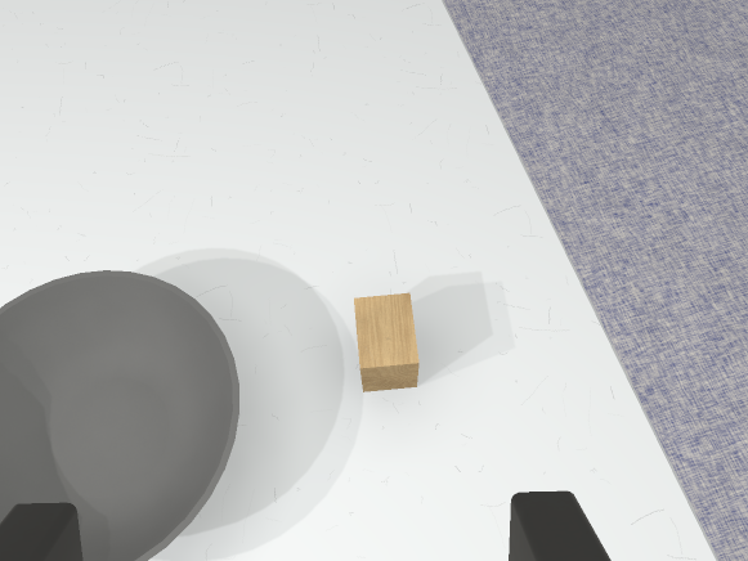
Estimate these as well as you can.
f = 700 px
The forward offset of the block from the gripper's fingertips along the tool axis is 19.3 centimetres.
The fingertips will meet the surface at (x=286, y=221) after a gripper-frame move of 2.6 centimetres left, 0.5 centimetres up and 28.0 centimetres forward.
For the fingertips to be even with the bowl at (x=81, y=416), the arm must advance 20.9 centimetres.
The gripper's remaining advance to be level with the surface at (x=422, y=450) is 19.3 centimetres.
